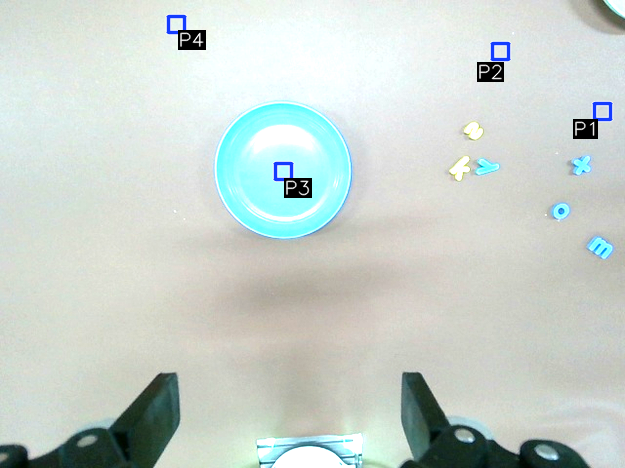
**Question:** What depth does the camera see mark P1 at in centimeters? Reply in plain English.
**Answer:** Mark P1 sits 56.4 cm from the camera.

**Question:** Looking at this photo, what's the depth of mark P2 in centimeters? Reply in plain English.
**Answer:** The distance from the camera to mark P2 is 53.9 cm.

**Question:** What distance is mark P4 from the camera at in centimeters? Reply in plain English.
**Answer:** In this image, the depth of mark P4 is roughly 52.3 cm.

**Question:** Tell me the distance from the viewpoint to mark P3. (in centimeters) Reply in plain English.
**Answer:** The distance between the lens and mark P3 is 57.0 cm.

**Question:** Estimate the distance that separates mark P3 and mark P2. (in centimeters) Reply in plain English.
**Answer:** Measured point to point, mark P3 and mark P2 are 35.7 cm apart.

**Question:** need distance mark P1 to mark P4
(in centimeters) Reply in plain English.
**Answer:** The straight-line distance between mark P1 and mark P4 is 63.6 cm.

